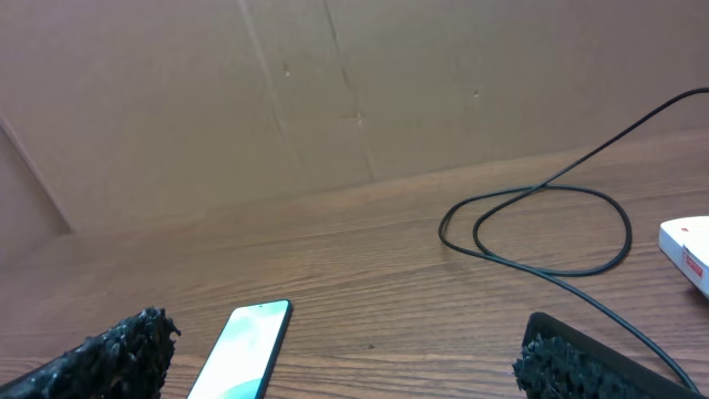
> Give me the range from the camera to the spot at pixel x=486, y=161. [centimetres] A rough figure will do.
Roughly 59cm
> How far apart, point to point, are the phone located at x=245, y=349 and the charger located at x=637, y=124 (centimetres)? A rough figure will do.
Roughly 59cm
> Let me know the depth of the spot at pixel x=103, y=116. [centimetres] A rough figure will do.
Roughly 75cm
